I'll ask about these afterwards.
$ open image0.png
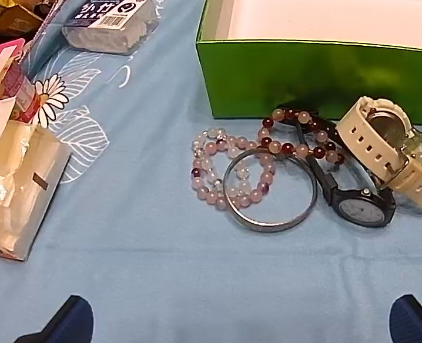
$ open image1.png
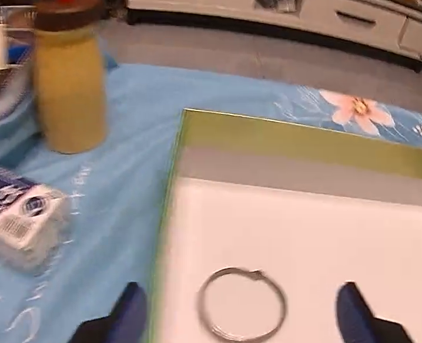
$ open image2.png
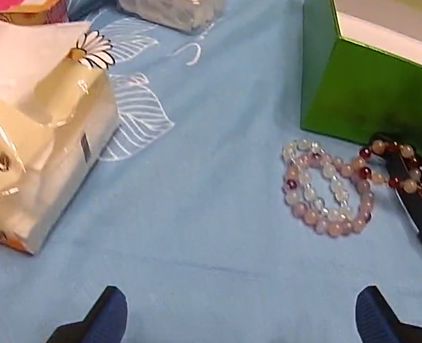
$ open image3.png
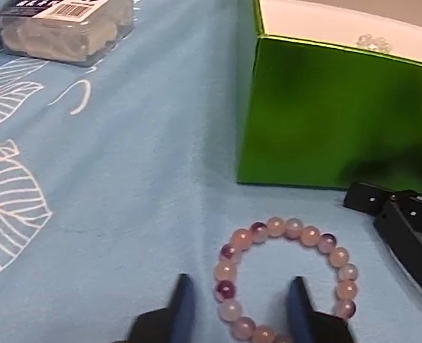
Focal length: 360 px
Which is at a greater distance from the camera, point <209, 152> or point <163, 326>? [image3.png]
point <209, 152>
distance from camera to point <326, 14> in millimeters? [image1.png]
1649
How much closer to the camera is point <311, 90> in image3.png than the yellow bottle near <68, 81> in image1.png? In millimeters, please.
167
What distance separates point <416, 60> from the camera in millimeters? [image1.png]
1845
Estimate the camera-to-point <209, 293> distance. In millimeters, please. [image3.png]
127
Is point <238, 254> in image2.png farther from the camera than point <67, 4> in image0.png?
No
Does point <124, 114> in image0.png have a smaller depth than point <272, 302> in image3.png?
No
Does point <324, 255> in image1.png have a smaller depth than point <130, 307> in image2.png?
No
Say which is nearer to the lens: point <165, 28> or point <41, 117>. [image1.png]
point <41, 117>
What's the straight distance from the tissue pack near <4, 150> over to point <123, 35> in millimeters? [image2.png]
169
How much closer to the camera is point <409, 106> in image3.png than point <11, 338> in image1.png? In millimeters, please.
75
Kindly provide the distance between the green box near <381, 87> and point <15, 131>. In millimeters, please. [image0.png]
253
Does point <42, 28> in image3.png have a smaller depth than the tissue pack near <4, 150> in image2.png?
No
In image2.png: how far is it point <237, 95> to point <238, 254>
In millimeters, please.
116
